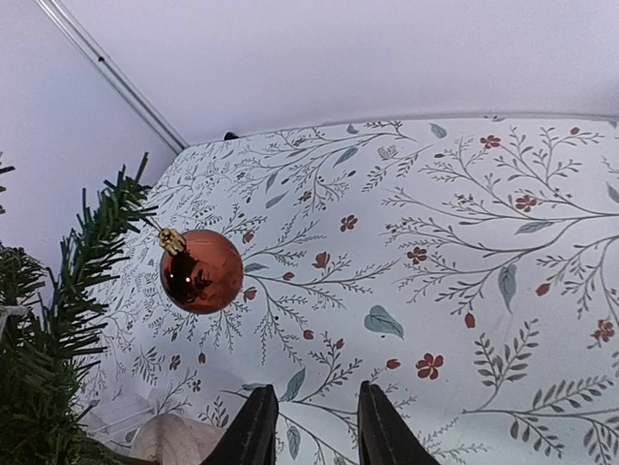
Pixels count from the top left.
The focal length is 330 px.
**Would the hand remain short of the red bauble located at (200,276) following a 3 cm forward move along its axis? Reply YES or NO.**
YES

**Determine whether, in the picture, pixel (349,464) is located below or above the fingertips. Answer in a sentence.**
Pixel (349,464) appears below the fingertips in the picture.

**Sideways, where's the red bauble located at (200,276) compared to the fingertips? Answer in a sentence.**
I need to move sideways to line up with the red bauble located at (200,276), and the move is 54 mm to the left.

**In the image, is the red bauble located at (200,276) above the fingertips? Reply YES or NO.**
YES.

